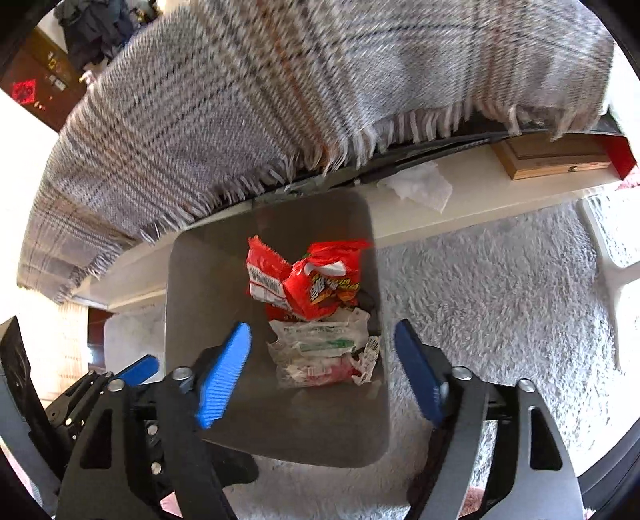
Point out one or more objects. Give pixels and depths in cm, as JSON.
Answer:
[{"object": "fringed plaid cloth", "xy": [280, 100], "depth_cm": 10.9}, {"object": "pale ledge", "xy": [500, 200], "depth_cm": 30.7}, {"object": "crumpled white tissue", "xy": [420, 188], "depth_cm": 34.3}]

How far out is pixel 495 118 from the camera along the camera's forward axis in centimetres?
12.6

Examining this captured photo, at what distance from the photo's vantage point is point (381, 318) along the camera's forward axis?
14.0 cm

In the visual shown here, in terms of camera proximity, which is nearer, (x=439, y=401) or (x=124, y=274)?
(x=439, y=401)

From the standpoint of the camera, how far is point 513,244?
315mm

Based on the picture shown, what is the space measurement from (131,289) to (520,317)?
2.577 feet

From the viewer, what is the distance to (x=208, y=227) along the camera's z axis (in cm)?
20.5

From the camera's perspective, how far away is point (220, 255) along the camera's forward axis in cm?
19.5

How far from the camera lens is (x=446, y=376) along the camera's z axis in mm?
68

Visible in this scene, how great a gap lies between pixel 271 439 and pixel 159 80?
0.225 metres

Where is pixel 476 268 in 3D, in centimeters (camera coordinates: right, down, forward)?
(24.4, 0.9, 32.8)

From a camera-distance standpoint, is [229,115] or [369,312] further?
[369,312]

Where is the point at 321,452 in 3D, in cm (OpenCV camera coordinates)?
(0.2, 12.3, 12.6)

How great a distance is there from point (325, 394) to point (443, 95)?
20.4 cm

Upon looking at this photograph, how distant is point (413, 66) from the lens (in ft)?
0.301

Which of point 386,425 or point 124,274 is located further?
point 124,274

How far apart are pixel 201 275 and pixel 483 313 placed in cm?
37.2

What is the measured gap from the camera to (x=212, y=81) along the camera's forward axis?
0.088 m
